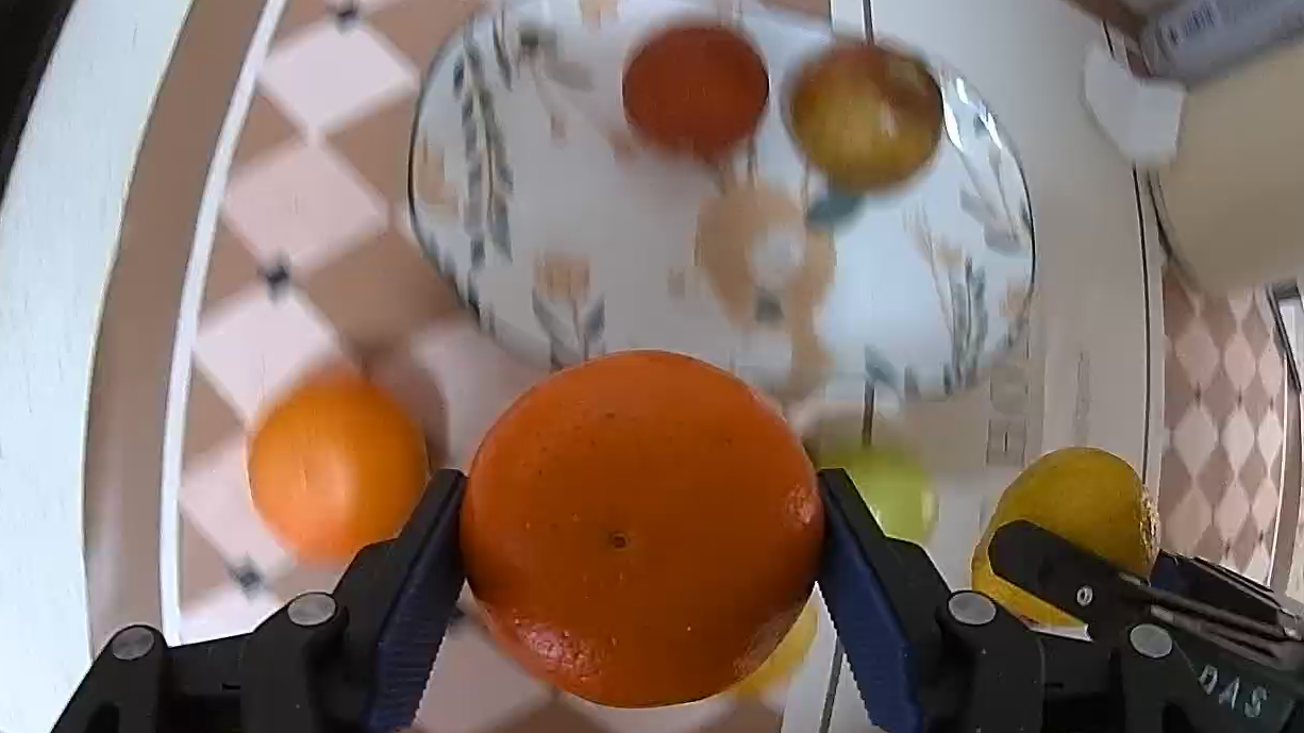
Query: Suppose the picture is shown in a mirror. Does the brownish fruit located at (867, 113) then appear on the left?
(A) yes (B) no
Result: A
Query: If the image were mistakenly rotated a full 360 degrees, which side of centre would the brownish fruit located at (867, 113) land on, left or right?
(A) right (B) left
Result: A
